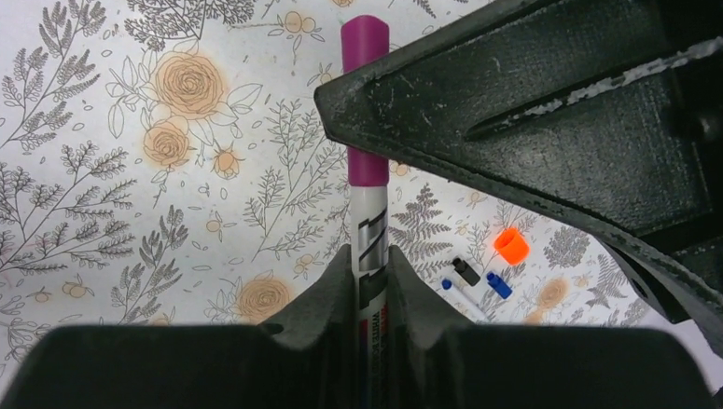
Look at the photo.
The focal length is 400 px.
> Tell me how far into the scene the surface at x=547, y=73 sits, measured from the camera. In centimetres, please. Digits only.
8.4
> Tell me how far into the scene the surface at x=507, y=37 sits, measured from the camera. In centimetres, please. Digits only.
8.4
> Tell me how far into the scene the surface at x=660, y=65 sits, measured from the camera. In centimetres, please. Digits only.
7.7
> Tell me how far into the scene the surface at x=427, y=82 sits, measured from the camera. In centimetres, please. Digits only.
9.0
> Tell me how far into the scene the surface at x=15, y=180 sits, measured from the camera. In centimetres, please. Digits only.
24.5
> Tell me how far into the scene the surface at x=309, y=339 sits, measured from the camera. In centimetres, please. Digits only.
6.4
